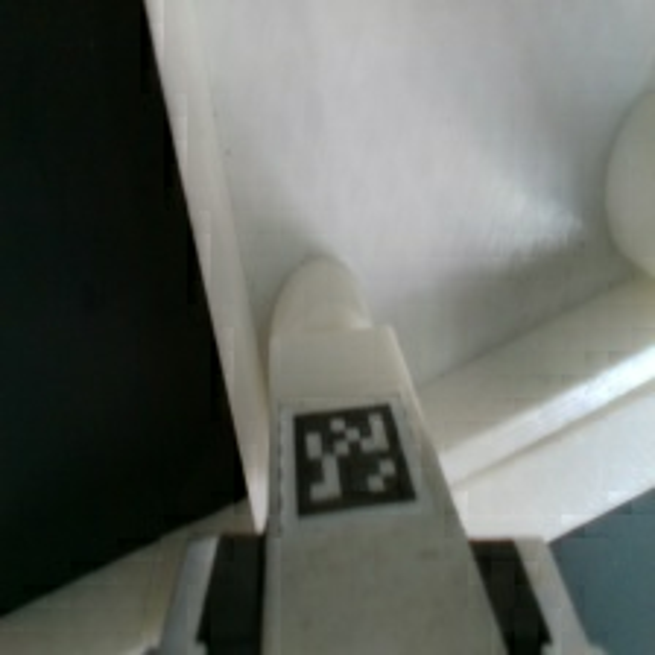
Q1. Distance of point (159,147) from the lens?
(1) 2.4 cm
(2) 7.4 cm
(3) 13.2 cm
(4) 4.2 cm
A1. (3)

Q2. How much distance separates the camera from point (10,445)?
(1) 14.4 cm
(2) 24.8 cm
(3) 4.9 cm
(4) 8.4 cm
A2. (1)

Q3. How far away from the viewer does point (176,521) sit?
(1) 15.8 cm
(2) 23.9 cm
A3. (1)

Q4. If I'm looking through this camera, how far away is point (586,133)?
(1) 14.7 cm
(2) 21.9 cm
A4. (1)

